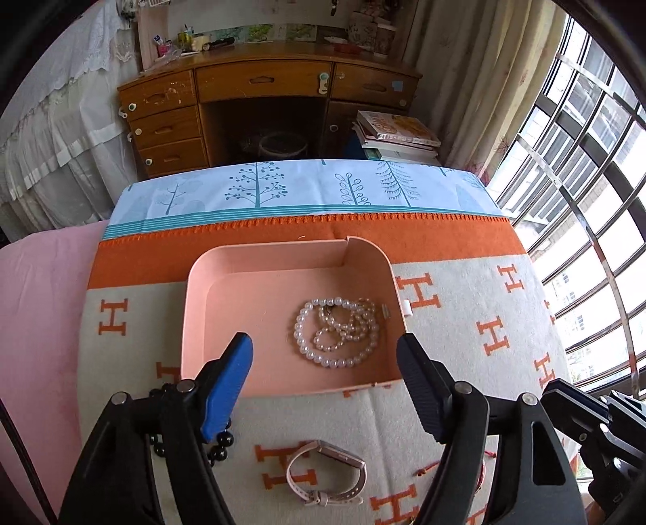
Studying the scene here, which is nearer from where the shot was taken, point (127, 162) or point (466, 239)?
point (466, 239)

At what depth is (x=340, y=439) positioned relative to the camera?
0.180 metres

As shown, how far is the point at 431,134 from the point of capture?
684mm

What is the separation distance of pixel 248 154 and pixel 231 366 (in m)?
1.181

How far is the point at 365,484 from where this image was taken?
15.8cm

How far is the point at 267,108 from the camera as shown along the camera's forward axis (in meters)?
0.999

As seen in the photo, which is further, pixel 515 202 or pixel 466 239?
pixel 515 202

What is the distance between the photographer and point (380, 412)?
0.640 ft

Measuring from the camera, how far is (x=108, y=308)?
206 millimetres

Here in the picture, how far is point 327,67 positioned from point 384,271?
0.835m

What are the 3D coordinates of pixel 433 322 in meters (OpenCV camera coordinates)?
(0.120, 0.052, 0.244)

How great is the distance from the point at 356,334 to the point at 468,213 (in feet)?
0.938

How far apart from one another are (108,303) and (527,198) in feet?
3.658

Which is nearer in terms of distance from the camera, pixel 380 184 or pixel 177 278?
pixel 177 278

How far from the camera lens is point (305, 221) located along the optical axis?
0.290 metres

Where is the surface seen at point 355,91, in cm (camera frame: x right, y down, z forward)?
(12.8, -67.8, 73.7)

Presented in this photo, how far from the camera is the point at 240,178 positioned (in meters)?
0.325

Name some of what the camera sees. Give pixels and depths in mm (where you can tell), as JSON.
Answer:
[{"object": "pink tray", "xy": [283, 259], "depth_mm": 235}, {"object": "pink-strapped watch", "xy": [327, 473], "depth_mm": 163}, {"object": "black bead bracelet", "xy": [220, 444]}, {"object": "wooden desk", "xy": [267, 81], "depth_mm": 670}, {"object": "blanket", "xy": [464, 323], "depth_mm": 246}, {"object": "pearl necklace", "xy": [337, 331]}]
